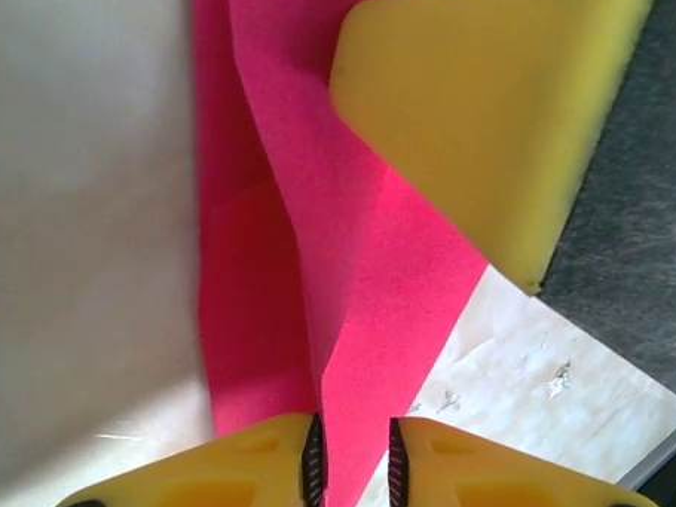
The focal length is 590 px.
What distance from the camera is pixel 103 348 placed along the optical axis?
3.57 inches

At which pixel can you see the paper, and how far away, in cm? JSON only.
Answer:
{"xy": [291, 106], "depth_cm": 9.1}

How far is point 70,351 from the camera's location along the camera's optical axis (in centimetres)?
8.8

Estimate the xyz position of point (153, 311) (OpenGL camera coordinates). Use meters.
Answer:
(-0.029, -0.009, -0.094)

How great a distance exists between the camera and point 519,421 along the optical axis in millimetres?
196

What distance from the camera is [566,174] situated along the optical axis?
0.06m

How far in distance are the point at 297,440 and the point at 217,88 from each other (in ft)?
0.17

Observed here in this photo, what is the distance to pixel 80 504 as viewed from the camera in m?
0.07

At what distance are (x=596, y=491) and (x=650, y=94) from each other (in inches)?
1.74

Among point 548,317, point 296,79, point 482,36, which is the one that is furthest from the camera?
point 548,317

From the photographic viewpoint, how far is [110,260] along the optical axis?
86 mm

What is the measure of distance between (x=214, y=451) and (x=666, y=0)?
0.07 meters

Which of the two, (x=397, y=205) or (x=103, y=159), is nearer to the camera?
(x=103, y=159)

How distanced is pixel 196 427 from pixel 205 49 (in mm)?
67

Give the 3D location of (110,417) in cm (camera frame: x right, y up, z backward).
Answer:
(-3.7, -2.6, -9.6)

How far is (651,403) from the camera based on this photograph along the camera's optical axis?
0.29 metres

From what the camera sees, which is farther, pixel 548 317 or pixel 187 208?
pixel 548 317

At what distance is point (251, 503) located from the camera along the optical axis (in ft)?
0.22
